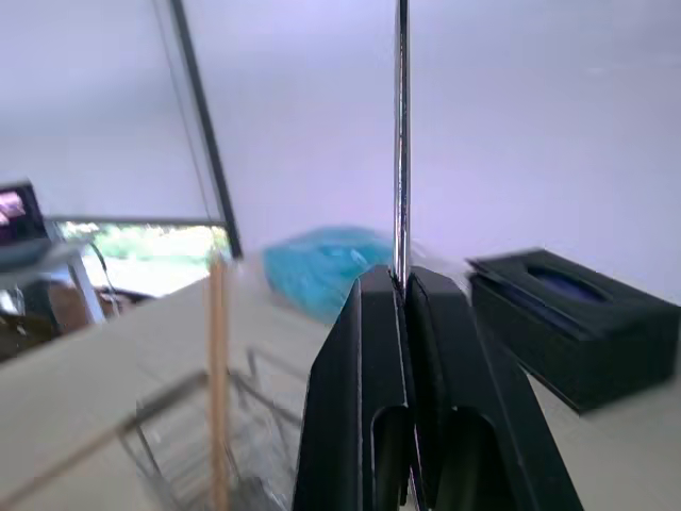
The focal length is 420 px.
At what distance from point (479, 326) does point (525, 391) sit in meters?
0.012

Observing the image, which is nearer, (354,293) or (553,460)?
(553,460)

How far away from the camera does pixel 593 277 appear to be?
450 millimetres

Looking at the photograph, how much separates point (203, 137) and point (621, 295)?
0.962 m

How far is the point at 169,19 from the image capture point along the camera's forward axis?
3.196ft

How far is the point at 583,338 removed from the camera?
0.383 m

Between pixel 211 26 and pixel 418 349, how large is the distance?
1.033 metres

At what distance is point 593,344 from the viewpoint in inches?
15.00

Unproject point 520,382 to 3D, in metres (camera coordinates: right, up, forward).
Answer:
(0.027, -0.019, 0.062)

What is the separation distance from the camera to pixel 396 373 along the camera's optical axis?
6.1 cm

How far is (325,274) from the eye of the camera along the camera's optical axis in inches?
23.66

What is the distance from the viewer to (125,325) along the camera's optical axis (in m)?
0.714

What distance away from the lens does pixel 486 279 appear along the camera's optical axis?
1.677 ft

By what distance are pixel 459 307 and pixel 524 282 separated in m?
0.435

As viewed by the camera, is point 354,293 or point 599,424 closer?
point 354,293

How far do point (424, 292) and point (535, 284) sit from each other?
434mm

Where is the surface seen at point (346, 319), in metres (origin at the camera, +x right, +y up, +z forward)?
(0.002, -0.012, 0.075)

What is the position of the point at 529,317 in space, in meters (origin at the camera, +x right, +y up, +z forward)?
(0.198, -0.065, 0.434)

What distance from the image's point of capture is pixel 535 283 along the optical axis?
0.462 metres

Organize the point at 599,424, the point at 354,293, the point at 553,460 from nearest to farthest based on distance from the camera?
1. the point at 553,460
2. the point at 354,293
3. the point at 599,424

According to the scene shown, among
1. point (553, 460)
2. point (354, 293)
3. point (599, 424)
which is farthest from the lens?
point (599, 424)

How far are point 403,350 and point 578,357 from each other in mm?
395
